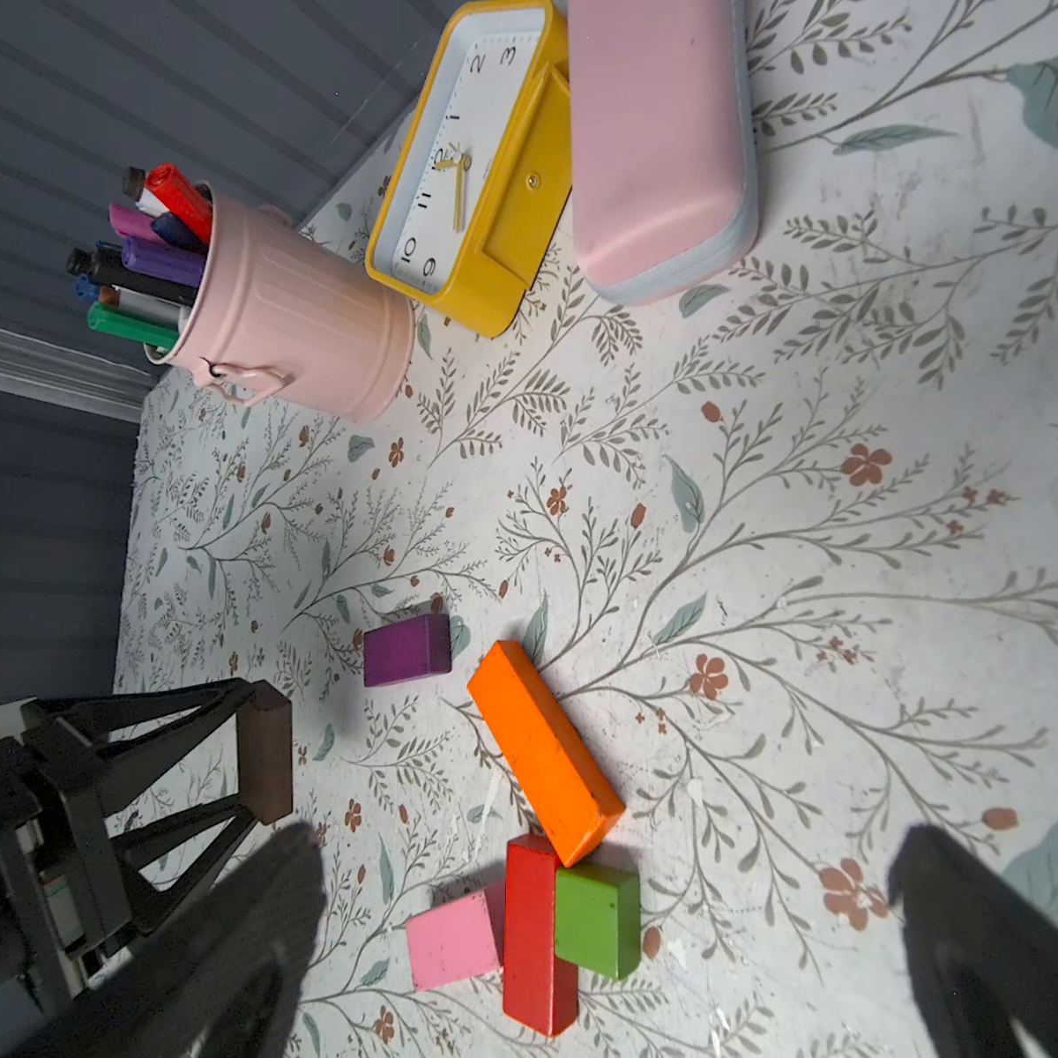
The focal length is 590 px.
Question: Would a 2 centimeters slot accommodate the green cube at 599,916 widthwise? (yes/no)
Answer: No

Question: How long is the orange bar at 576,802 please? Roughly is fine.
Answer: That's around 9 centimeters.

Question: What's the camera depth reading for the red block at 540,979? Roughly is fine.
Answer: Estimated at 23 centimeters.

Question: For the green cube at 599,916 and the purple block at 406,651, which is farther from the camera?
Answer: The more distant is the purple block.

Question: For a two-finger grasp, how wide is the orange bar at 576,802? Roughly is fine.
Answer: Approximately 3 centimeters.

